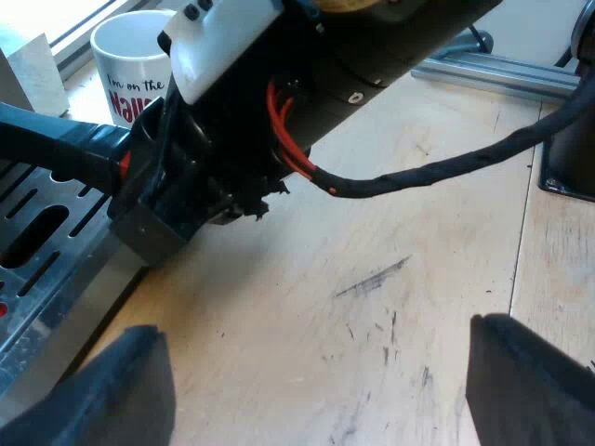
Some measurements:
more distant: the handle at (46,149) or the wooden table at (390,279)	The wooden table.
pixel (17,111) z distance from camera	26.8cm.
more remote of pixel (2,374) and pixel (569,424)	Pixel (2,374).
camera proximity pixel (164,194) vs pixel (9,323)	Pixel (164,194).
